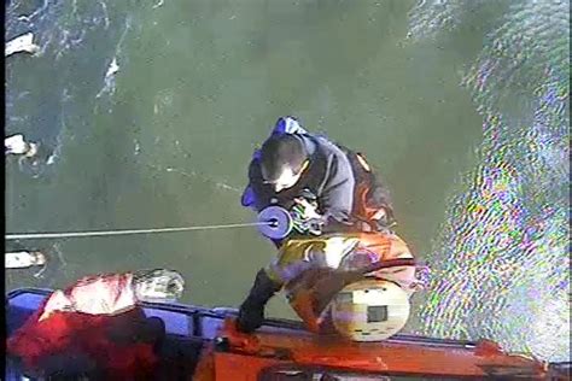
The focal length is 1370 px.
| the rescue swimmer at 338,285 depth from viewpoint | 4976 millimeters |
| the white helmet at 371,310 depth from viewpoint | 4930 millimeters |
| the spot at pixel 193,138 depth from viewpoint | 5210 millimeters |
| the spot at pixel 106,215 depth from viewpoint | 5264 millimeters |
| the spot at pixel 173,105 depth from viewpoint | 5223 millimeters |
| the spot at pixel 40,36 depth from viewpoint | 5344 millimeters |
